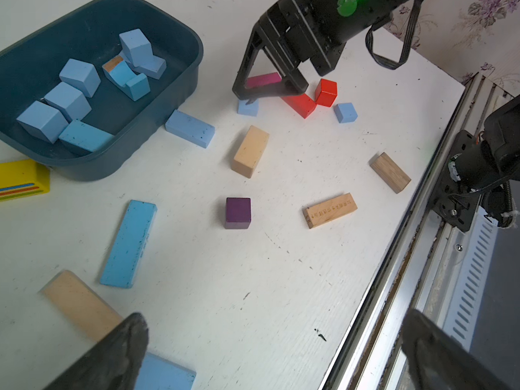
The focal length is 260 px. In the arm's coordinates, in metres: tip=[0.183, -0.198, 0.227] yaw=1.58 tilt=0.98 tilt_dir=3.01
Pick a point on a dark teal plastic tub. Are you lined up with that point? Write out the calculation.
Dark teal plastic tub: at (13, 78)
Where the gripper would land if lowered straight down: (236, 326)
Offset right in the picture ≈ -0.276 m
Offset up in the picture ≈ 0.238 m
Picture right, in the arm's axes = (cos(yaw), sin(yaw)) = (cos(1.58), sin(1.58)) = (-0.009, 1.000)
Picture up, in the arm's axes = (-sin(yaw), cos(yaw)) = (-1.000, -0.009)
Move = offset right · picture right + offset up · picture up = -0.276 · (-0.009, 1.000) + 0.238 · (-1.000, -0.009) = (-0.236, -0.278) m
New position = tip + move = (0.183, -0.198) + (-0.236, -0.278) = (-0.053, -0.476) m
Distance to move = √((-0.236)² + (-0.278)²) = 0.365 m
Lined up (within 0.02 m)? 0.365 ≥ 0.02, so no
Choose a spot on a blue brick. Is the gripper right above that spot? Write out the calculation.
Blue brick: at (164, 381)
Where the gripper would land if lowered straight down: (236, 326)
Offset right in the picture ≈ -0.064 m
Offset up in the picture ≈ -0.041 m
Picture right, in the arm's axes = (cos(yaw), sin(yaw)) = (cos(1.58), sin(1.58)) = (-0.009, 1.000)
Picture up, in the arm's axes = (-sin(yaw), cos(yaw)) = (-1.000, -0.009)
Move = offset right · picture right + offset up · picture up = -0.064 · (-0.009, 1.000) + (-0.041) · (-1.000, -0.009) = (0.042, -0.064) m
New position = tip + move = (0.183, -0.198) + (0.042, -0.064) = (0.225, -0.262) m
Distance to move = √(0.042² + (-0.064)²) = 0.077 m
Lined up (within 0.02 m)? 0.077 ≥ 0.02, so no
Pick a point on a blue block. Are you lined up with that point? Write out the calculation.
Blue block: at (118, 274)
Where the gripper would land if lowered straight down: (236, 326)
Offset right in the picture ≈ -0.126 m
Offset up in the picture ≈ 0.045 m
Picture right, in the arm's axes = (cos(yaw), sin(yaw)) = (cos(1.58), sin(1.58)) = (-0.009, 1.000)
Picture up, in the arm's axes = (-sin(yaw), cos(yaw)) = (-1.000, -0.009)
Move = offset right · picture right + offset up · picture up = -0.126 · (-0.009, 1.000) + 0.045 · (-1.000, -0.009) = (-0.044, -0.126) m
New position = tip + move = (0.183, -0.198) + (-0.044, -0.126) = (0.139, -0.324) m
Distance to move = √((-0.044)² + (-0.126)²) = 0.133 m
Lined up (within 0.02 m)? 0.133 ≥ 0.02, so no
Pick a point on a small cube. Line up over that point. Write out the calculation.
Small cube: at (41, 119)
Where the gripper would land if lowered straight down: (236, 326)
Offset right in the picture ≈ -0.238 m
Offset up in the picture ≈ 0.197 m
Picture right, in the arm's axes = (cos(yaw), sin(yaw)) = (cos(1.58), sin(1.58)) = (-0.009, 1.000)
Picture up, in the arm's axes = (-sin(yaw), cos(yaw)) = (-1.000, -0.009)
Move = offset right · picture right + offset up · picture up = -0.238 · (-0.009, 1.000) + 0.197 · (-1.000, -0.009) = (-0.195, -0.240) m
New position = tip + move = (0.183, -0.198) + (-0.195, -0.240) = (-0.012, -0.438) m
Distance to move = √((-0.195)² + (-0.240)²) = 0.309 m
Already lined up (within 0.02 m)? 0.309 ≥ 0.02, so no
